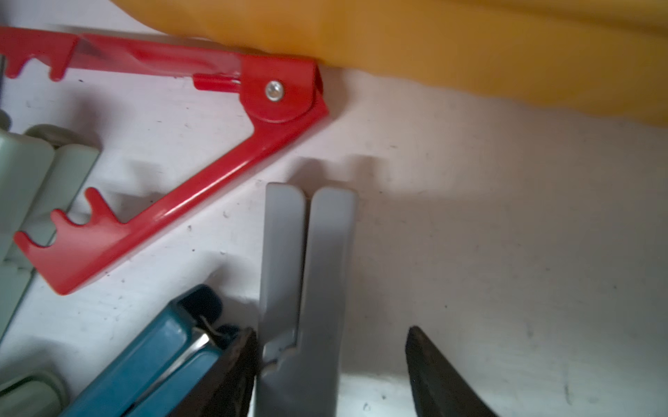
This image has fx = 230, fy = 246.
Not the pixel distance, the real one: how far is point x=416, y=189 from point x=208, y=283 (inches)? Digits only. 4.3
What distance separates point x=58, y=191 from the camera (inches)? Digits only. 4.2
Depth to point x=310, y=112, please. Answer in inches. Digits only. 3.5
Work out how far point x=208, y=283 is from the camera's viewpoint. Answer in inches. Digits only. 4.5
